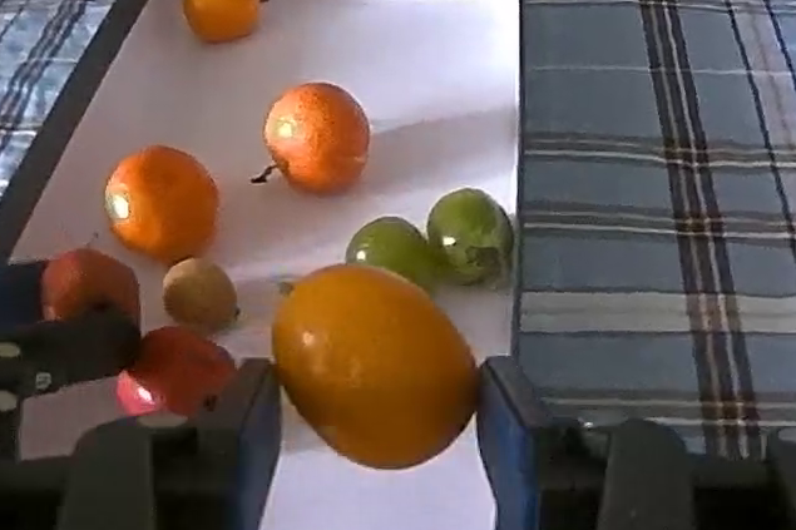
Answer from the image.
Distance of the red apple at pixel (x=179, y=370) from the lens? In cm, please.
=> about 25.5 cm
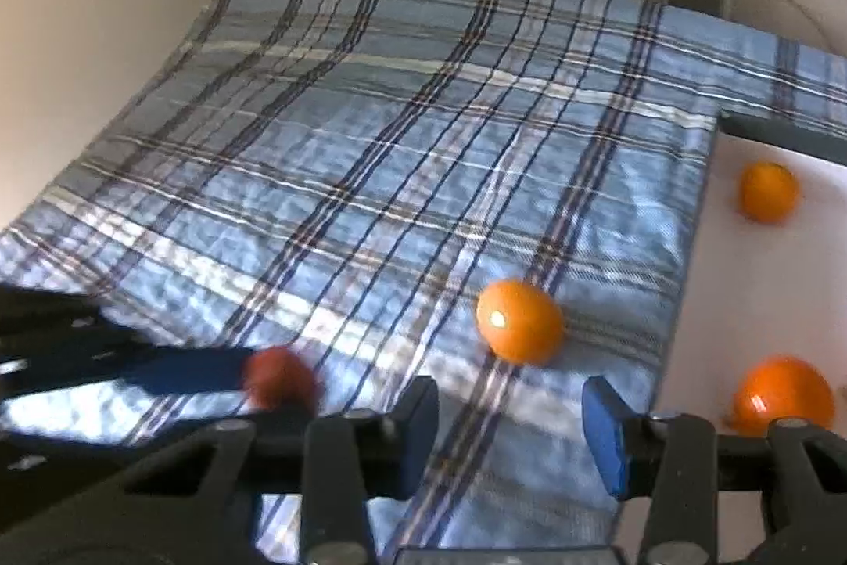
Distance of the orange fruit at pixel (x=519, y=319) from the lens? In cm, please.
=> about 22.3 cm
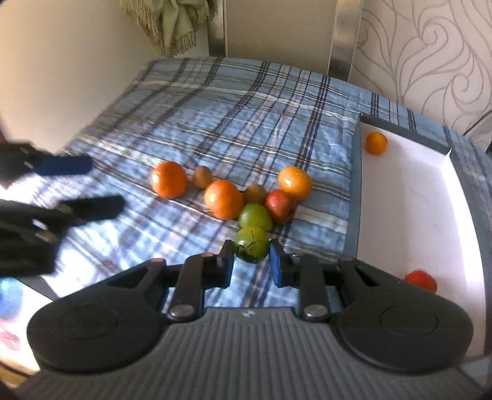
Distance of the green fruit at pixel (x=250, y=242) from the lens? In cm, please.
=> about 13.9 cm
